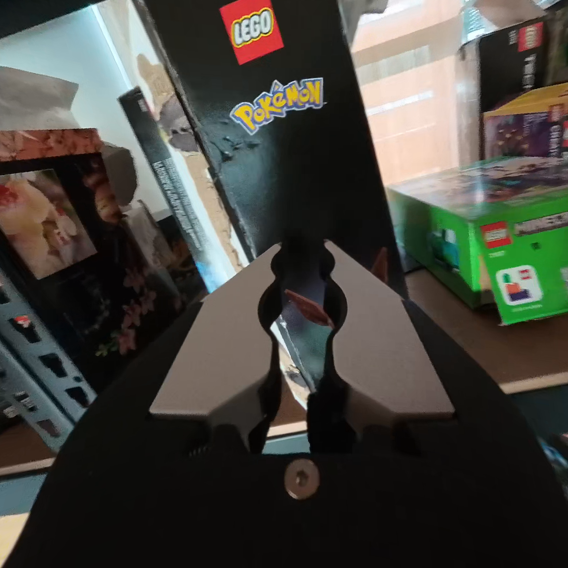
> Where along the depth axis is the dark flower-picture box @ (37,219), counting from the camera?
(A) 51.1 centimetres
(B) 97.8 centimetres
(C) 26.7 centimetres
(C)
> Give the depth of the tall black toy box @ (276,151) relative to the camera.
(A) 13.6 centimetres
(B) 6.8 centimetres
(A)
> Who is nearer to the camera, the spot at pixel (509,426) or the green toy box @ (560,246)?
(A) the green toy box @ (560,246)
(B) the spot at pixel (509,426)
(B)
